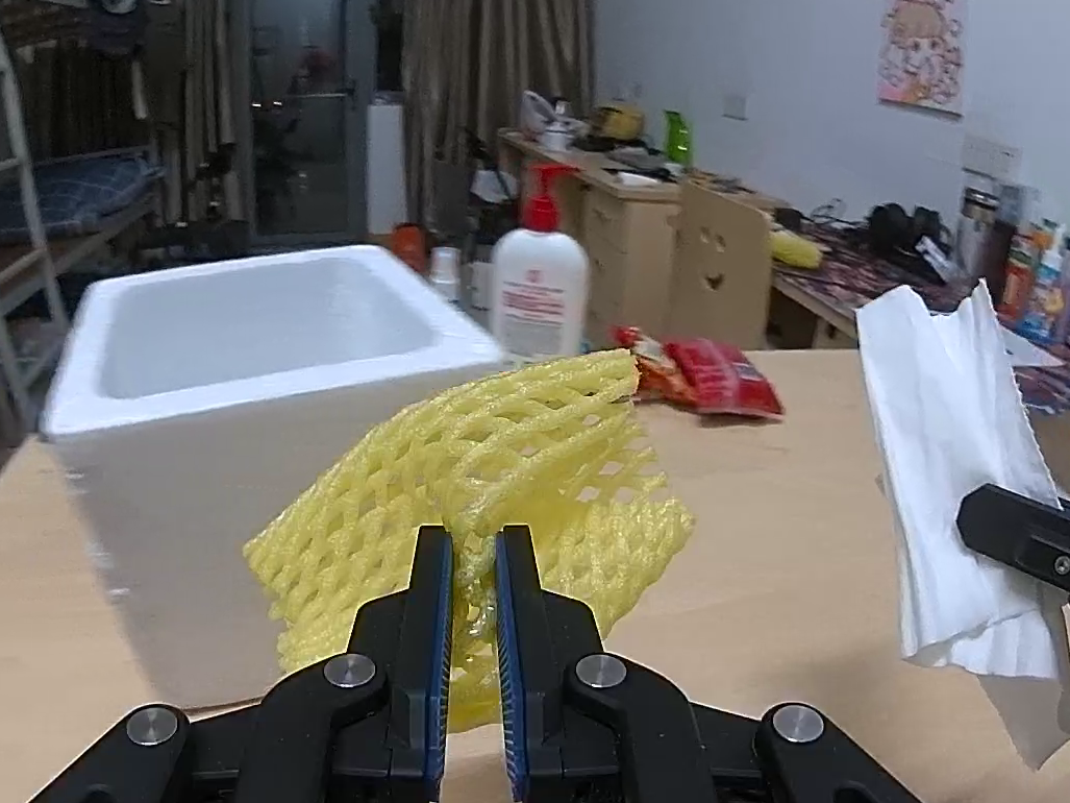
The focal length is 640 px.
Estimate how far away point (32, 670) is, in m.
0.26
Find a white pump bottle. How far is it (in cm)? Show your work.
Position in the image: (540, 281)
Edges: (493, 263), (587, 266)
Size in pixels = √((587 − 493)² + (266 − 263)²) = 94 px
Physical size ≈ 7.7 cm
Depth = focal length × physical size ÷ size in pixels = 640 × 7.7 ÷ 94 = 52.4 cm
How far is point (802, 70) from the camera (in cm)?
159.0
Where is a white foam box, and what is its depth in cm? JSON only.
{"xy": [269, 343], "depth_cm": 35.9}
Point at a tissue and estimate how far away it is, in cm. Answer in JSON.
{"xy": [956, 468], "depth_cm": 14.8}
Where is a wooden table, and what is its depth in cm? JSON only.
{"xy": [759, 573], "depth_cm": 35.8}
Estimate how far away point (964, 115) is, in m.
1.02
